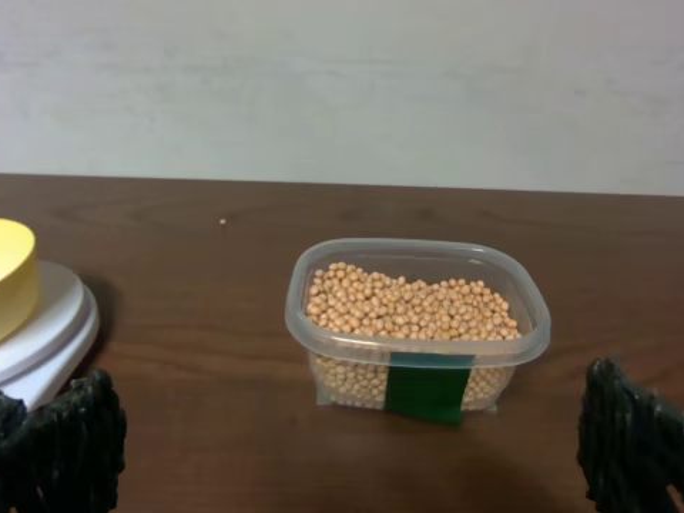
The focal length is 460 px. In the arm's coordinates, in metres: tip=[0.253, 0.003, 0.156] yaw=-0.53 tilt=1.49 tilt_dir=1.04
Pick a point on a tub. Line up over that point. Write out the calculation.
Tub: at (346, 376)
Spot straight below the gripper: below the image
Error right in the image ≈ 0.003 m
Error up in the image ≈ 0.139 m
Image right, in the arm's axes = (cos(yaw), sin(yaw)) = (cos(-0.53), sin(-0.53)) = (0.863, -0.506)
Image up, in the arm's axes = (-sin(yaw), cos(yaw)) = (0.506, 0.863)
Move = error right × image right + error up × image up = 0.003 × (0.863, -0.506) + 0.139 × (0.506, 0.863) = (0.073, 0.118) m
Goal = tip + move = (0.253, 0.003) + (0.073, 0.118) = (0.326, 0.121) m
Distance to move = √(0.073² + 0.118²) = 0.139 m
Lined up already (within 0.02 m)? 0.139 ≥ 0.02, so no
